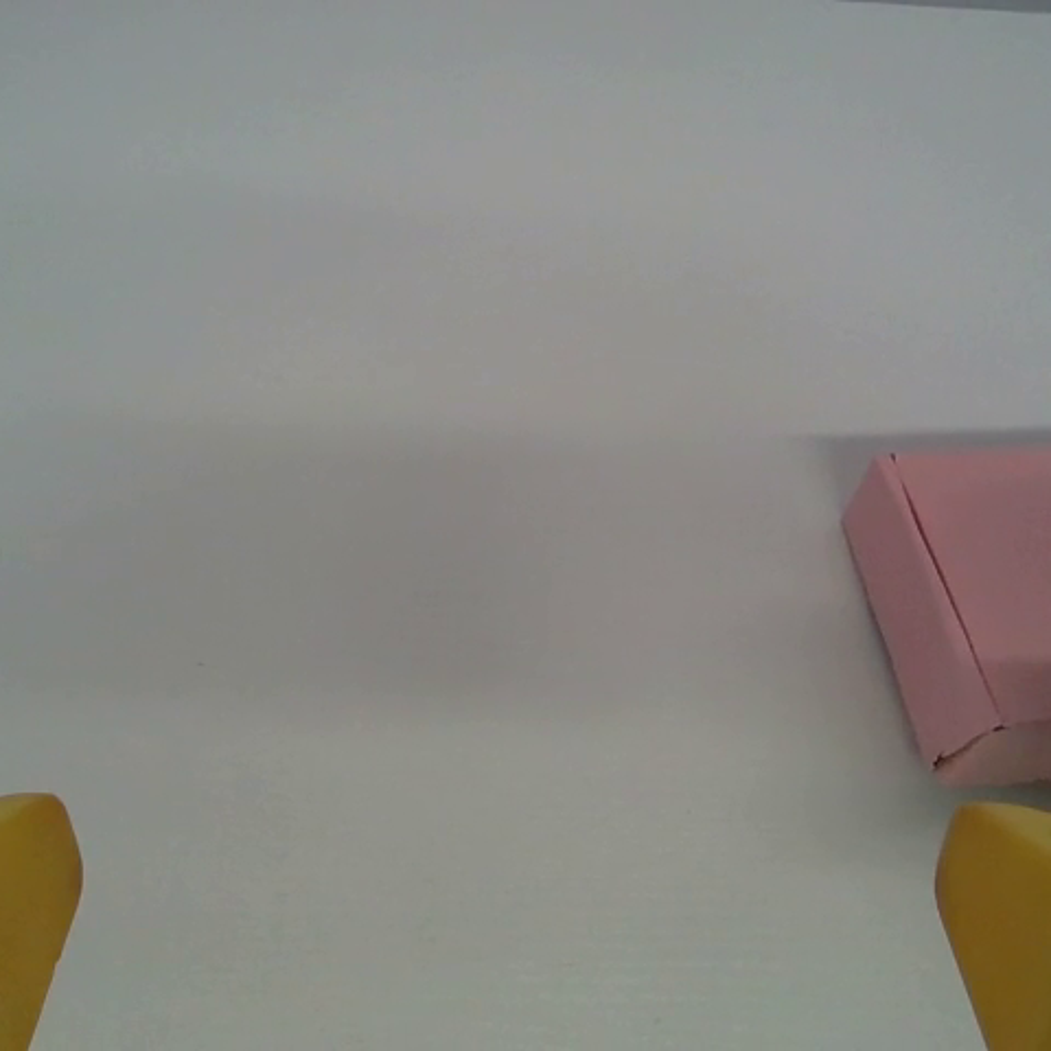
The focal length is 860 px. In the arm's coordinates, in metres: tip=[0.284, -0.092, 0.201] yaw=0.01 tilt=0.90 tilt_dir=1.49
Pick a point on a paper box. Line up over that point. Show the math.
Paper box: pixel (1043, 603)
Going straight down, the gripper lands at: (455, 897)
Gap right in the image: about 0.181 m
Gap up in the image: about 0.084 m
Image right, in the arm's axes = (cos(yaw), sin(yaw)) = (cos(0.01), sin(0.01)) = (1.000, 0.010)
Image up, in the arm's axes = (-sin(yaw), cos(yaw)) = (-0.010, 1.000)
Move = gap right * image right + gap up * image up = 0.181 * (1.000, 0.010) + 0.084 * (-0.010, 1.000) = (0.180, 0.086) m
Target = tip + move = (0.284, -0.092) + (0.180, 0.086) = (0.464, -0.006) m
Distance to move = sqrt(0.180^2 + 0.086^2) = 0.199 m
Lined up before the move (within 0.02 m)? 0.199 >= 0.02, so no
